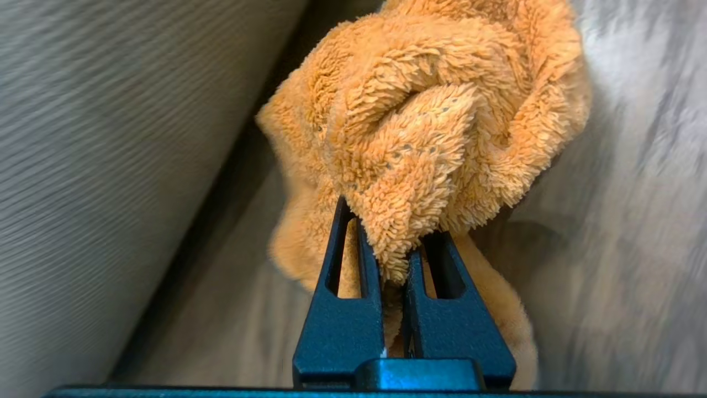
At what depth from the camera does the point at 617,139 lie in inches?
5.15

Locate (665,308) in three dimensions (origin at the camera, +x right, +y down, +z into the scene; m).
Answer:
(0.108, 0.037, 0.123)

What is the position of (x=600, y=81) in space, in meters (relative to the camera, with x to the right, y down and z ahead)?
(0.093, -0.046, 0.135)

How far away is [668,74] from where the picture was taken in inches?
4.85

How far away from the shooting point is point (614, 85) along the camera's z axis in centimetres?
13.2

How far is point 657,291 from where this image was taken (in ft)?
0.405

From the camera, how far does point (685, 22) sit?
0.120 meters

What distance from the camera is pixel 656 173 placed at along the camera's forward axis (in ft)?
0.406

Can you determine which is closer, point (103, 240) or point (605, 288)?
point (605, 288)

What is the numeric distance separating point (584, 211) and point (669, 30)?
0.068 meters

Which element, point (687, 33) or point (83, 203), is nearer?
point (687, 33)

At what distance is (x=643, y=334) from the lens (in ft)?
0.410

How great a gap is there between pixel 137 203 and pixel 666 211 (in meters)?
0.220

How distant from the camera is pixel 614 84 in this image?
13.2 cm

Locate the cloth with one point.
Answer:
(431, 111)

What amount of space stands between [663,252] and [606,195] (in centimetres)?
2.6

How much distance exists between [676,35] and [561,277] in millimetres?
93
